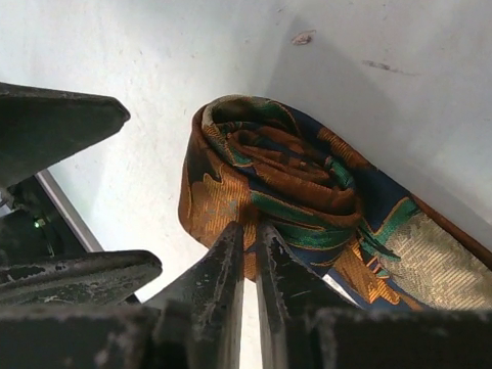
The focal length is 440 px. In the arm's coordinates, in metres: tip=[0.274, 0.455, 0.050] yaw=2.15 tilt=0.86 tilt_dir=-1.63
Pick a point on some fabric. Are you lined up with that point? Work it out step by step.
Fabric: at (272, 169)
Going straight down, the gripper lands at: (248, 228)
Gap right in the picture ≈ 0.006 m
Gap up in the picture ≈ 0.021 m
Picture right, in the arm's axes = (cos(yaw), sin(yaw)) = (cos(2.15), sin(2.15)) = (-0.547, 0.837)
Picture up, in the arm's axes = (-sin(yaw), cos(yaw)) = (-0.837, -0.547)
Move = gap right · picture right + gap up · picture up = 0.006 · (-0.547, 0.837) + 0.021 · (-0.837, -0.547) = (-0.021, -0.006) m
New position = tip + move = (0.274, 0.455) + (-0.021, -0.006) = (0.253, 0.449) m
Distance to move = √((-0.021)² + (-0.006)²) = 0.022 m
Lined up (within 0.02 m)? 0.022 ≥ 0.02, so no
